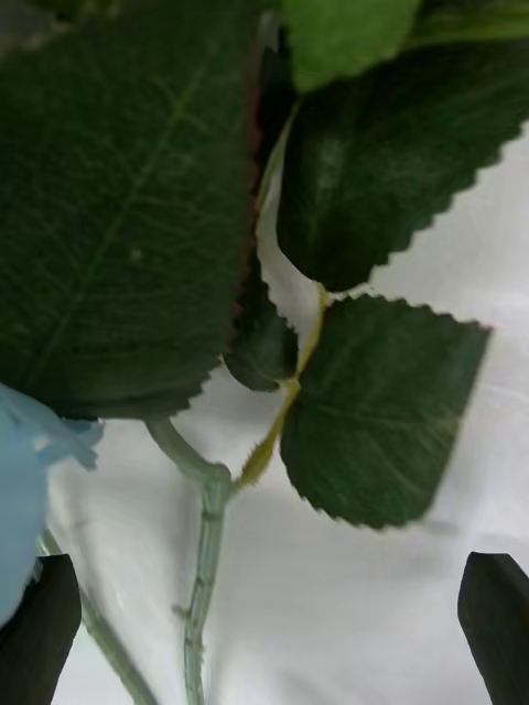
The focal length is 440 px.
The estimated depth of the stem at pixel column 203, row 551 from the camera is 13 centimeters.
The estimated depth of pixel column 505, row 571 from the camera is 8 centimeters.
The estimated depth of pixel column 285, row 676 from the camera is 15 centimeters.
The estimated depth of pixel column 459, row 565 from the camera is 11 centimeters.
